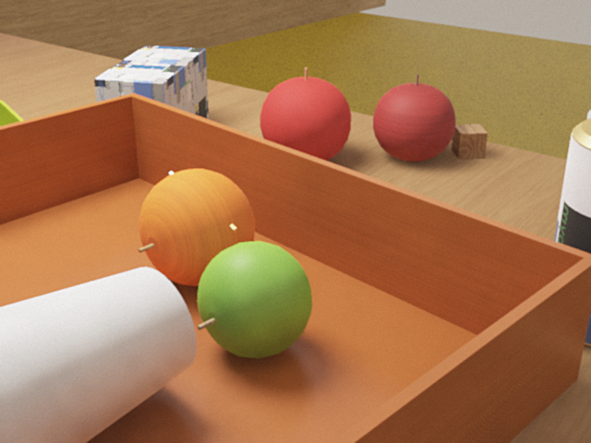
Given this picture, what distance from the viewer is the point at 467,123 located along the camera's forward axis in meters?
3.387

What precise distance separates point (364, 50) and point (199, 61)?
12.721ft

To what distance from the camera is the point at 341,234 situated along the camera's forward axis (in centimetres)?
51.8

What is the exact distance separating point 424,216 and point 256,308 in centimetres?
12.1

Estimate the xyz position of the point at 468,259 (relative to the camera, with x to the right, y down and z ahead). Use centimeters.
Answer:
(9.8, 2.2, 45.0)

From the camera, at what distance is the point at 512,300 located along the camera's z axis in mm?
437

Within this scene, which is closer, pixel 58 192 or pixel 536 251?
pixel 536 251

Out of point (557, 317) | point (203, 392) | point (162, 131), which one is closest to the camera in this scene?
point (557, 317)

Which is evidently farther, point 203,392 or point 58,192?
point 58,192

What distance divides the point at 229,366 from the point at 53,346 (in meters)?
0.125

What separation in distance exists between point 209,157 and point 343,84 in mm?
3388

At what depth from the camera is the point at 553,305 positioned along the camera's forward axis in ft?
1.220

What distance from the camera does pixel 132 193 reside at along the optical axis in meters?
0.646

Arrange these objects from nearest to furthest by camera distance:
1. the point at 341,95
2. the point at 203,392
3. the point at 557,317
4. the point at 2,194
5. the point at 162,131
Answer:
1. the point at 557,317
2. the point at 203,392
3. the point at 2,194
4. the point at 162,131
5. the point at 341,95

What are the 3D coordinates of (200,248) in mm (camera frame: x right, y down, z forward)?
(-56, 16, 472)

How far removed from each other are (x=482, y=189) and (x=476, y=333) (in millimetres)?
223

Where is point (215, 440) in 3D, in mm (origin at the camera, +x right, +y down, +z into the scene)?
(-38, 105, 383)

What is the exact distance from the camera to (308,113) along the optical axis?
663 millimetres

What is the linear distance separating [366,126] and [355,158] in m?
0.088

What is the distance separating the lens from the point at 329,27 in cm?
506.7

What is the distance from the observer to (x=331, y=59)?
4.342 meters

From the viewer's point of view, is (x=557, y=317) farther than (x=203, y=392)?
No

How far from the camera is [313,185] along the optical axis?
0.522m
